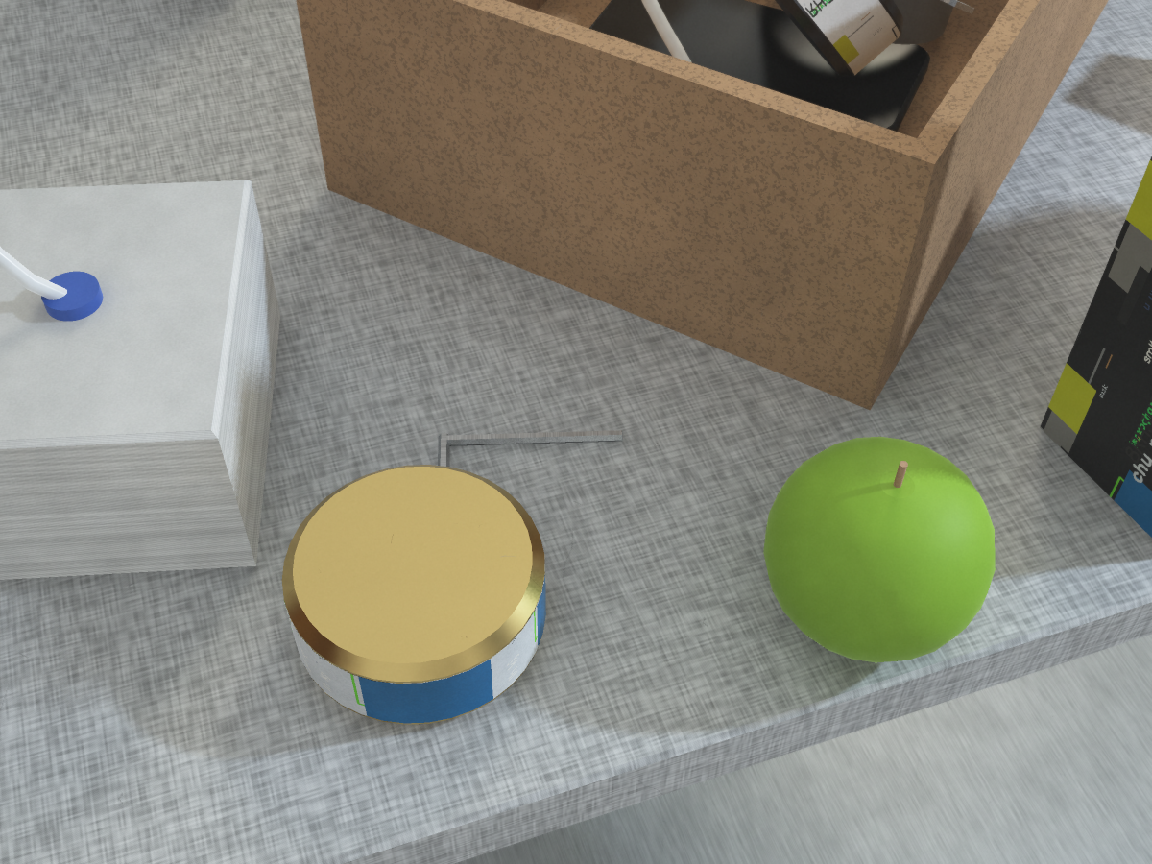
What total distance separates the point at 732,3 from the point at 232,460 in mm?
384

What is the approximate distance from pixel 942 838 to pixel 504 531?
1.017 m

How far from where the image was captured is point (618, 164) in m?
0.510

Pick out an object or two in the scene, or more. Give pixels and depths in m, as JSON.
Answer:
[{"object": "can", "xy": [416, 593], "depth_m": 0.432}]

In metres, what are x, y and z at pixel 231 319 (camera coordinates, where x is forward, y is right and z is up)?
(0.458, -0.115, 0.038)

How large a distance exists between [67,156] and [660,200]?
0.953 ft

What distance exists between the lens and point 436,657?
417mm

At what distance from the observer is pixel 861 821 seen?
133.1 centimetres

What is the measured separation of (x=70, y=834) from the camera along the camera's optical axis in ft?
1.365

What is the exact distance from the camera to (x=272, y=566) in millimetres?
480

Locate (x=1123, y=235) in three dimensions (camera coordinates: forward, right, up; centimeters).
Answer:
(44.8, 17.9, 6.4)

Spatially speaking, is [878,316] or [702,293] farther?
[702,293]

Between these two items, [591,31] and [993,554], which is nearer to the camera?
[993,554]

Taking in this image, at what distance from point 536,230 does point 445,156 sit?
0.047 m

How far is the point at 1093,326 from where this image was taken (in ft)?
1.563

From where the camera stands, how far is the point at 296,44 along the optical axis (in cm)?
68.4

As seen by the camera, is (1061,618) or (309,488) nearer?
(1061,618)

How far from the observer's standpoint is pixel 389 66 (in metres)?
0.538
